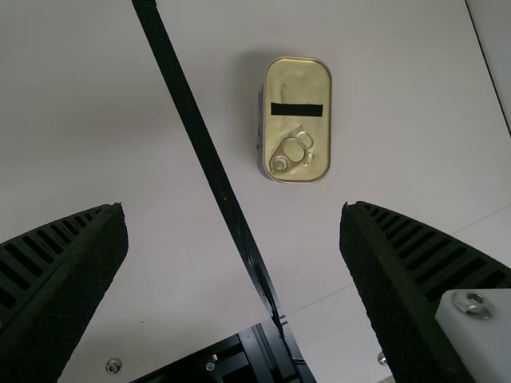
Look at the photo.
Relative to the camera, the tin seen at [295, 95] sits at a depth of 25.4 cm.
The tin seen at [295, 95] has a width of 5.8 cm.
